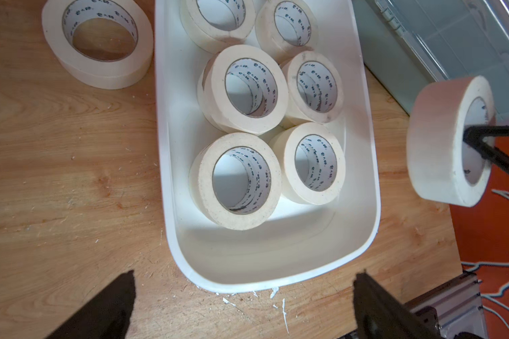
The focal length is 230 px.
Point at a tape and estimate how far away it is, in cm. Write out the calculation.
Location: (81, 1)
Edges: (65, 68), (132, 0)
Size in pixels = √((132 - 65)² + (68 - 0)²) = 95 px
Physical size ≈ 11.8 cm
Distance = focal length · physical size / size in pixels = 230 · 11.8 / 95 = 28.6 cm
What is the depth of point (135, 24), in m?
0.294
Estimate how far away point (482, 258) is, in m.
0.592
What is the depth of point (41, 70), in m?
0.273
